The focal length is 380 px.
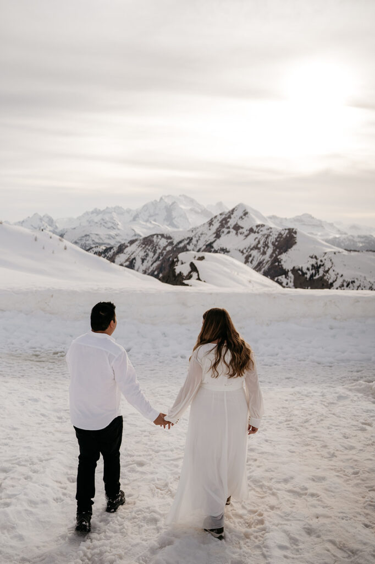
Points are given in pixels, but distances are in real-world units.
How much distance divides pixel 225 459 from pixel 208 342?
120 centimetres

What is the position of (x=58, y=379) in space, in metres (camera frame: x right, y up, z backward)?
(-2.96, -2.22, -8.75)

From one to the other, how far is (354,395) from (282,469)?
347 cm

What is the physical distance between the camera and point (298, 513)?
165 inches

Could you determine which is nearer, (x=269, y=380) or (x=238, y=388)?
(x=238, y=388)

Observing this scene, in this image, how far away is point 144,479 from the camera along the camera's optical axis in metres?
4.90

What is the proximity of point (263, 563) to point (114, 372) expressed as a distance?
2.21 metres

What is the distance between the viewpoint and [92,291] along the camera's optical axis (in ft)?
44.8

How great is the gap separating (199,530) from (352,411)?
4.28 m

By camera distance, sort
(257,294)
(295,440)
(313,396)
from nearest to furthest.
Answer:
(295,440), (313,396), (257,294)

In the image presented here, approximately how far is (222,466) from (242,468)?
259mm

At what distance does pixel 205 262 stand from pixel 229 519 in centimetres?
3408

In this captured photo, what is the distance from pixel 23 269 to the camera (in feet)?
72.0

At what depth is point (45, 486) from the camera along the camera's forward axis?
459cm

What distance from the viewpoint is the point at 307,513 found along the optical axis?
13.7 ft

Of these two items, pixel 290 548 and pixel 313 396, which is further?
pixel 313 396

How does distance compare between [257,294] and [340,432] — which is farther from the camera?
[257,294]

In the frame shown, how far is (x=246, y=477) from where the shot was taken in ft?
13.4

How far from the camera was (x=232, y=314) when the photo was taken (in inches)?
528

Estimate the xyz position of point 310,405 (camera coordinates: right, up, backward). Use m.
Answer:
(2.40, -2.39, -7.44)

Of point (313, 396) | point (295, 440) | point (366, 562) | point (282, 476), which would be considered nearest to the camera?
point (366, 562)

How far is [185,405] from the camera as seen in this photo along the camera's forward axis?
3.88m

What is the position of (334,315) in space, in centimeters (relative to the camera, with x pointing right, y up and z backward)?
(517, -117, -1344)
